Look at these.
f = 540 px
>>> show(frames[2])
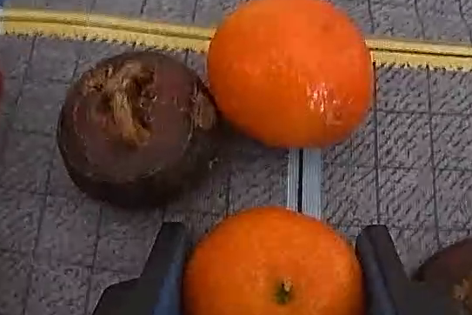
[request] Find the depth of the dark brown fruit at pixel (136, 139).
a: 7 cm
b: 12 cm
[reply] b
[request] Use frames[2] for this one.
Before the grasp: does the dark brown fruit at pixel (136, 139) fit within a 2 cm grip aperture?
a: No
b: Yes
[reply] a
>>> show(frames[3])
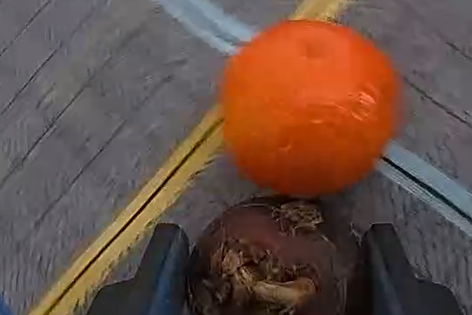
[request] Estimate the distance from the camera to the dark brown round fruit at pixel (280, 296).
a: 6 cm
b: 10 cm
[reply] b
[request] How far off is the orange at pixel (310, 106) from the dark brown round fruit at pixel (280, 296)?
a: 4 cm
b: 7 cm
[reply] a
